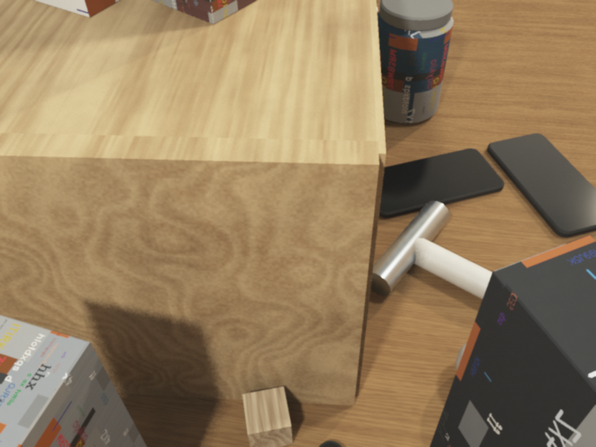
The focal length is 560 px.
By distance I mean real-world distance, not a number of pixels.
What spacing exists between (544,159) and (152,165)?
48.1 centimetres

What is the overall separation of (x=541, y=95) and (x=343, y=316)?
0.503m

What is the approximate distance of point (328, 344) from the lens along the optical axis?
368mm

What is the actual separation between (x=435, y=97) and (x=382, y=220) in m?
0.184

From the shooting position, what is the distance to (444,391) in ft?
1.424

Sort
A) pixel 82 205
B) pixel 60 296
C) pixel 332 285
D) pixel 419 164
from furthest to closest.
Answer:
pixel 419 164 → pixel 60 296 → pixel 332 285 → pixel 82 205

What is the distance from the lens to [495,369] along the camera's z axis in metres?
0.270

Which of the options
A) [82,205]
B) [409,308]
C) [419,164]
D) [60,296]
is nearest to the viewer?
[82,205]

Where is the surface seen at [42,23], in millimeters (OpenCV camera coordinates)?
(-163, -128, 359)

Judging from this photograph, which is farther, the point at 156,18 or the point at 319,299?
the point at 156,18

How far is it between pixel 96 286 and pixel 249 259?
10.0 centimetres

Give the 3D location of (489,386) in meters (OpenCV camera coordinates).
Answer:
(0.095, 0.081, 0.281)

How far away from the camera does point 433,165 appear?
604 millimetres

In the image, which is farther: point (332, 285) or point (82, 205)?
point (332, 285)

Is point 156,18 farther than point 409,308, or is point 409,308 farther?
point 409,308

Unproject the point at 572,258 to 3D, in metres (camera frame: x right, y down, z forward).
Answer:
(0.122, 0.016, 0.250)

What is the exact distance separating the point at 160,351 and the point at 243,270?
11.4 centimetres

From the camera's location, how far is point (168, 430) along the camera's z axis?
418mm

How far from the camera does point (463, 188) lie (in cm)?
57.8

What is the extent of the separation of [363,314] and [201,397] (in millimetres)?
168

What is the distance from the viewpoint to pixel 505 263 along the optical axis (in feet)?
1.706

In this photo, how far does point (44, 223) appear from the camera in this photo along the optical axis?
0.300 meters

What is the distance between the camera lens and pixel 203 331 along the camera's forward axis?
0.367 m
